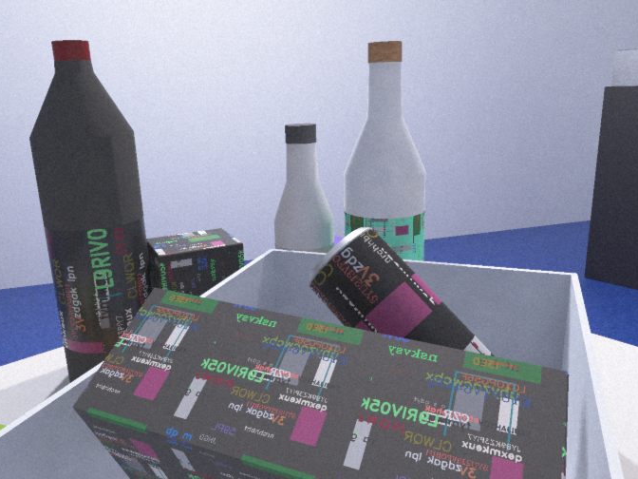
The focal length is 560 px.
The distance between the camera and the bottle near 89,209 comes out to 466mm.
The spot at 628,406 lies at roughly 475mm from the camera.
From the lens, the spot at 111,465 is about 322mm away.
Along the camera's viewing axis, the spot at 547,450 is 199mm out.
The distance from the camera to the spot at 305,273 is 514mm.
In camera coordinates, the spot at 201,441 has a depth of 215mm.
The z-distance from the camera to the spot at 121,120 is 484mm.
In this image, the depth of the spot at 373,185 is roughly 495mm.
